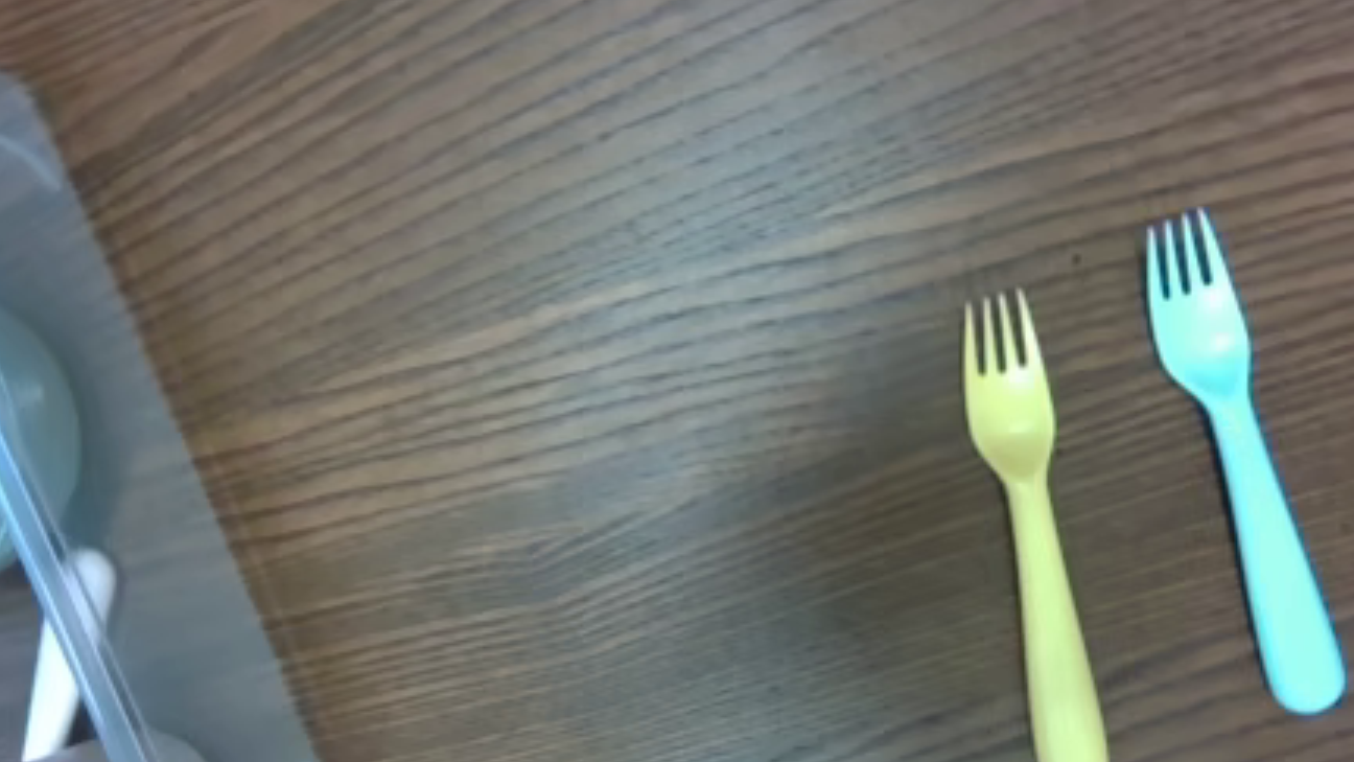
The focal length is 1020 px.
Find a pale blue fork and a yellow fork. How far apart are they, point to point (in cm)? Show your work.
Pale blue fork: pixel (1195, 305), depth ≈ 29.8 cm
Yellow fork: pixel (1007, 390), depth ≈ 30.9 cm
Difference in the image plane ≈ 5.8 cm
Depth difference = 30.9 − 29.8 = 1.1 cm
Straight-line distance = √(difference in the image plane² + depth difference²) = √(5.8² + 1.1²) = 5.9 cm
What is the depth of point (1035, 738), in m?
0.329
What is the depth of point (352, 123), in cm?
32.8
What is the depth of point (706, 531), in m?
0.335
